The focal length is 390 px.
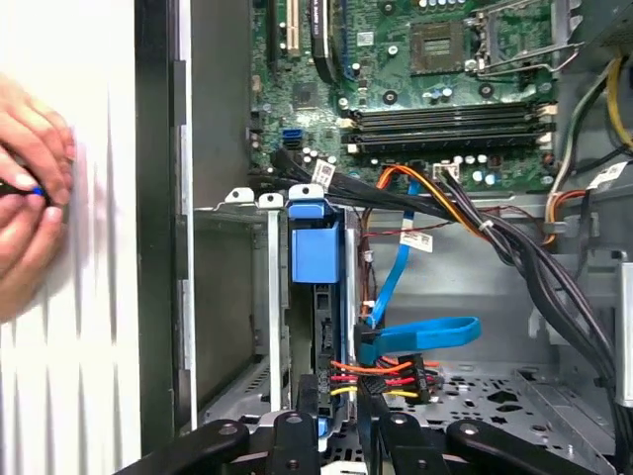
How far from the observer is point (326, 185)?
0.873 ft

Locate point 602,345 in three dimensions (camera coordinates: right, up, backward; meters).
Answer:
(0.147, -0.052, -0.197)

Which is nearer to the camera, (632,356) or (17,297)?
(632,356)

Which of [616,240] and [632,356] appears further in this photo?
[616,240]

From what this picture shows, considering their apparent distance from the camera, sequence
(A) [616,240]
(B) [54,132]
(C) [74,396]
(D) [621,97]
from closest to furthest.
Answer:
(A) [616,240] → (D) [621,97] → (B) [54,132] → (C) [74,396]

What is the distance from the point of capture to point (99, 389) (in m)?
0.395

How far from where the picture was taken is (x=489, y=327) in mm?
329

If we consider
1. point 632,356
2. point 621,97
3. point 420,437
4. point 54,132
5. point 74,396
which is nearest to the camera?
point 420,437

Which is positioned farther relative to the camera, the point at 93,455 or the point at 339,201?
the point at 93,455

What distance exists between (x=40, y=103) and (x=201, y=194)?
27.4 cm

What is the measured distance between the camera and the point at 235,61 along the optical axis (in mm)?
311

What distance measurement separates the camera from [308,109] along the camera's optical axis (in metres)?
0.337

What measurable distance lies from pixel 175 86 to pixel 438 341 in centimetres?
17.1

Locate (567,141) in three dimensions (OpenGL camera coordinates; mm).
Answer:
(194, 79, -298)

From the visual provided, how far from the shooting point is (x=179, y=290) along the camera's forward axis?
193 millimetres

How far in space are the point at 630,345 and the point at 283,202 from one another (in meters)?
0.165

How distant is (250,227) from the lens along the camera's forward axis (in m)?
0.351

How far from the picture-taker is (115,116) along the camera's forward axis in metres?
0.392

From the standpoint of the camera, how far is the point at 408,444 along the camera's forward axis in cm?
9.9

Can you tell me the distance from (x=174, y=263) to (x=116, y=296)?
0.793 ft

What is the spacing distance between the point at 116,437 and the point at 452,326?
37.3 centimetres

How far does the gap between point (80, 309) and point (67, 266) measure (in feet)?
0.151

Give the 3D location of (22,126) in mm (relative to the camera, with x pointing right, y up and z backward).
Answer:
(-275, 110, -364)
